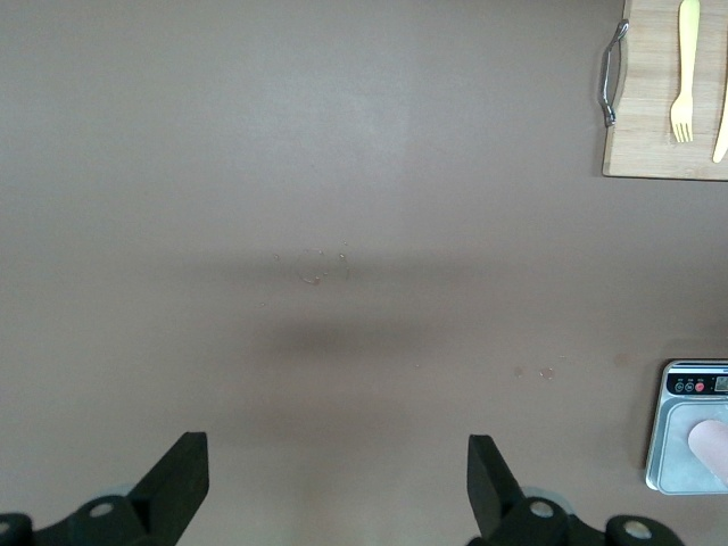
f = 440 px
lens-to-spot at pixel (432, 71) distance: 51.7 centimeters
range to the spot at pixel (157, 201): 53.6 centimeters
the spot at pixel (634, 190) observed depth: 55.9 centimeters
the spot at pixel (564, 498) distance from lens: 65.5 centimeters
which farther the spot at pixel (436, 488) or the spot at pixel (446, 145): the spot at pixel (436, 488)
the spot at pixel (452, 373) z distance from camera: 60.3 centimeters
